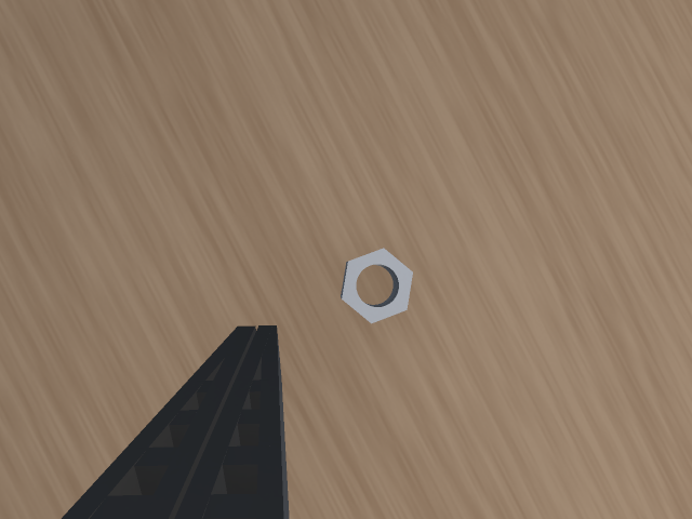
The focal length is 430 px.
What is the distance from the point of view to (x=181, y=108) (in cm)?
11.0

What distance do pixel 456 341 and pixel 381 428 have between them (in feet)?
0.10

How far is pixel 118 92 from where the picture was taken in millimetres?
110

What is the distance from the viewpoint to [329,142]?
112 millimetres

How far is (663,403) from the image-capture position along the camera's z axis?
0.377 ft

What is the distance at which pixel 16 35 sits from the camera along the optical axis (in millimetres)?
109

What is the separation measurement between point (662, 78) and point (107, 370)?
167mm

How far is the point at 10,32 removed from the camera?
0.357 feet

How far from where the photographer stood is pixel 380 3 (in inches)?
4.50

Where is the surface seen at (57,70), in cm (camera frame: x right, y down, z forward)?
(-7.4, -4.8, 10.9)

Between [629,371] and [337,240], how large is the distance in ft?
0.28

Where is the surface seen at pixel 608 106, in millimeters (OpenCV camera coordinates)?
(72, -42, 117)

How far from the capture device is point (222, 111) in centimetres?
11.1
